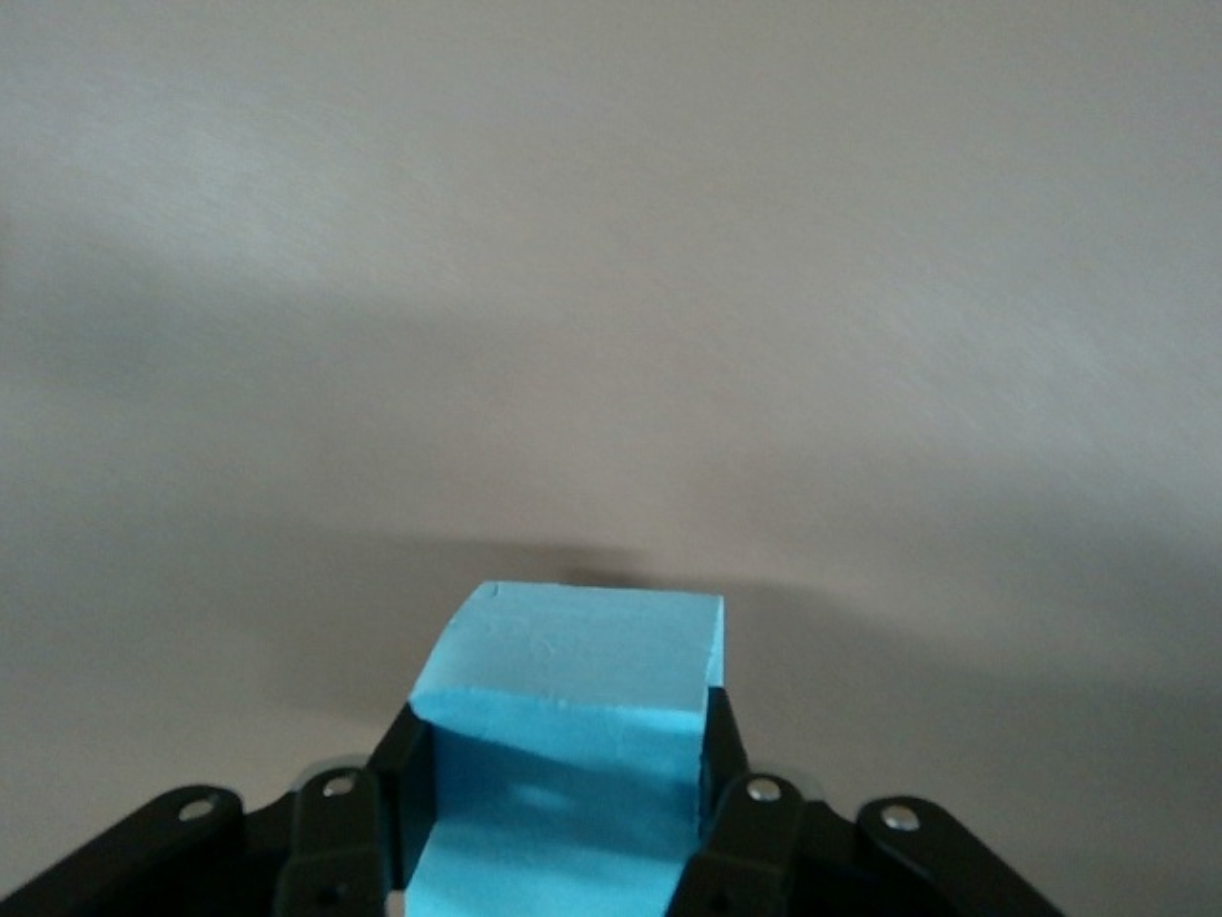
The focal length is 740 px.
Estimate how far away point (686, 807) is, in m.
0.131
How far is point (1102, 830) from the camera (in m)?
0.238
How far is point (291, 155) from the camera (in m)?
0.218
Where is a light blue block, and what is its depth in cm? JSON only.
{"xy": [562, 696], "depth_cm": 13.2}
